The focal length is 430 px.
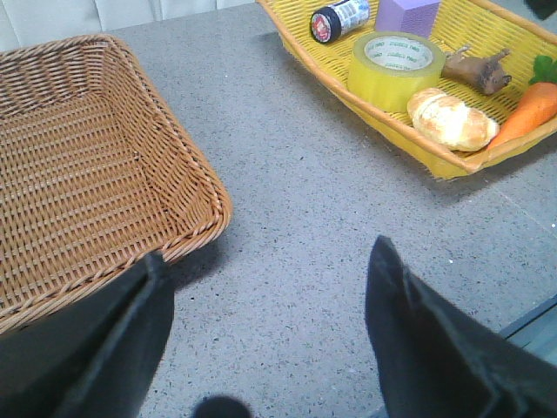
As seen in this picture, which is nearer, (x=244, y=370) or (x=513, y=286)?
(x=244, y=370)

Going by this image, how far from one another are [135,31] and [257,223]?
16.75 inches

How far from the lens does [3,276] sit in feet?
1.11

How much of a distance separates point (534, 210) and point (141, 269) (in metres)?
0.43

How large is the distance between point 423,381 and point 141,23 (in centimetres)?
70.3

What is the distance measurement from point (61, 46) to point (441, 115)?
419 mm

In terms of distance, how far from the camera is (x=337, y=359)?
0.31 metres

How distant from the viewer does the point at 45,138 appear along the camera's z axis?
1.490 ft

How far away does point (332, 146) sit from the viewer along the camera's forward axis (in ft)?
1.57

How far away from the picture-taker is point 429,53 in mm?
518

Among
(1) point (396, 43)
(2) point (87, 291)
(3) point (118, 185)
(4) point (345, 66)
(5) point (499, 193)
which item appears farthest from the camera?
(4) point (345, 66)

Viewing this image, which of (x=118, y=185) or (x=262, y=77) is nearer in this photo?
(x=118, y=185)

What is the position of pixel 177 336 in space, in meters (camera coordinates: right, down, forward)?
(-0.076, 0.110, 0.322)

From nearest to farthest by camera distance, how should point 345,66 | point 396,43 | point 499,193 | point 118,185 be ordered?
point 118,185 → point 499,193 → point 396,43 → point 345,66

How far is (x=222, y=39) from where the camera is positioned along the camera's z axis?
65.0 cm

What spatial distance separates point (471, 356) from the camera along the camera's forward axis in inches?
2.76

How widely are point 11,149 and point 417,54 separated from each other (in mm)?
473

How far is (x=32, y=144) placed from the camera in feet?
1.47

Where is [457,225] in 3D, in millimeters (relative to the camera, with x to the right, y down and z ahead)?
(168, 33, 405)

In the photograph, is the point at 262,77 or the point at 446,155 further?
the point at 262,77

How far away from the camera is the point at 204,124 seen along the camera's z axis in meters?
0.50

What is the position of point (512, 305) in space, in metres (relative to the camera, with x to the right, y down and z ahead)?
(0.188, 0.093, 0.348)

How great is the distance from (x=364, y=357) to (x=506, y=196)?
0.768 feet
